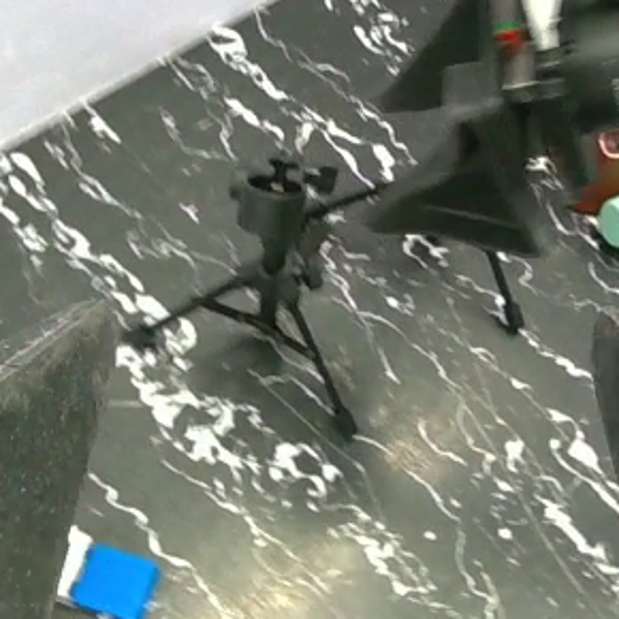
> The small blue block seen at column 114, row 585 less wide than 8 cm?
yes
> What's the depth of the tripod seen at column 284, row 205 in this frame, in centimeters?
It's roughly 36.0 cm from the lens.
> How far from the small blue block seen at column 114, row 585 is the tripod seen at column 284, row 205, in centimeters?
They're about 24.7 cm apart.
